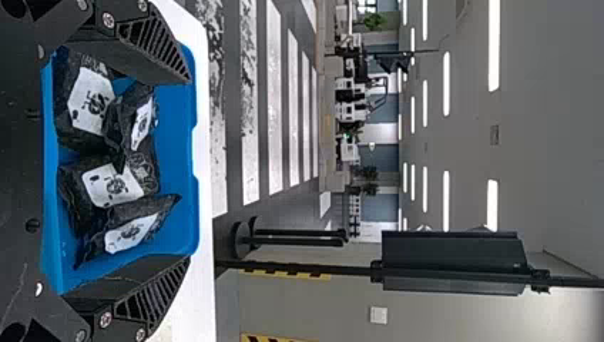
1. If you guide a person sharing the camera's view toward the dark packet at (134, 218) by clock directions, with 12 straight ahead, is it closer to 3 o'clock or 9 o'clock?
9 o'clock
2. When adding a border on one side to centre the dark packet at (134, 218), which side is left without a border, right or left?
right
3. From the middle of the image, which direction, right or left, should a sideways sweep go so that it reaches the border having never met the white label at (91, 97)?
right
